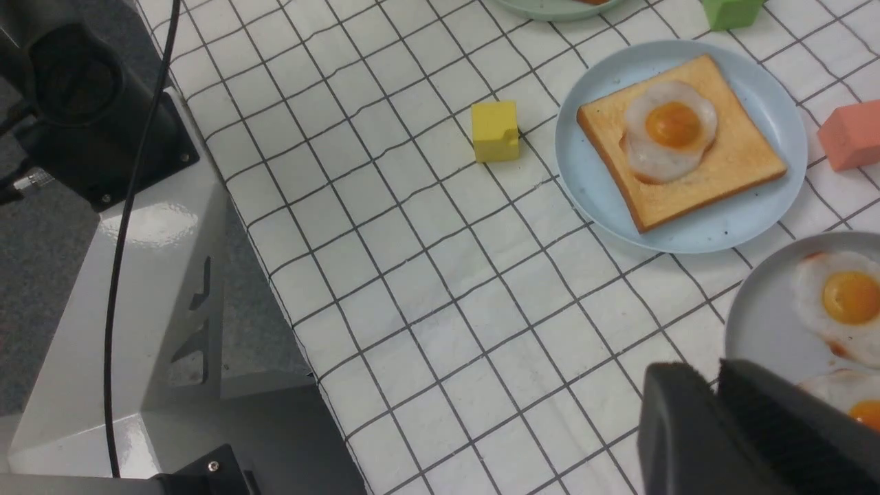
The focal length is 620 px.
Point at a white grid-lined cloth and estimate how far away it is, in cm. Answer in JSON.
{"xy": [484, 318], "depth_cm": 46.7}
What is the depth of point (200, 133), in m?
0.55
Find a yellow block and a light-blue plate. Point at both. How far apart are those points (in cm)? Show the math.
Yellow block: pixel (493, 115), depth ≈ 49.0 cm
Light-blue plate: pixel (716, 227), depth ≈ 47.1 cm
Offset across the image ≈ 18.9 cm
Depth offset = 49.0 − 47.1 = 1.9 cm
Straight-line distance = √(offset across the image² + depth offset²) = √(18.9² + 1.9²) = 19.0 cm
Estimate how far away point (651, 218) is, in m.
0.46
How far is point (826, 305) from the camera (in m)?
0.44
